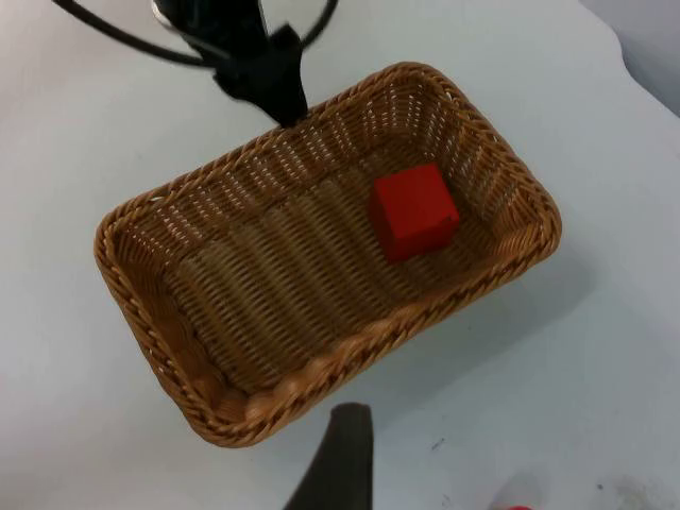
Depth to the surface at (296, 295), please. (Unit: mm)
Around 500 mm.
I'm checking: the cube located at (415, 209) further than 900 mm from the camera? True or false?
False.
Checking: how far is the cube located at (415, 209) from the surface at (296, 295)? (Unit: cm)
Around 11.3 cm.
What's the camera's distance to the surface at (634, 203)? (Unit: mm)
Around 548 mm.
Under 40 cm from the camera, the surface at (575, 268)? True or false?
False.
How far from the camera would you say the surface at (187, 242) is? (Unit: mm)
Around 510 mm.
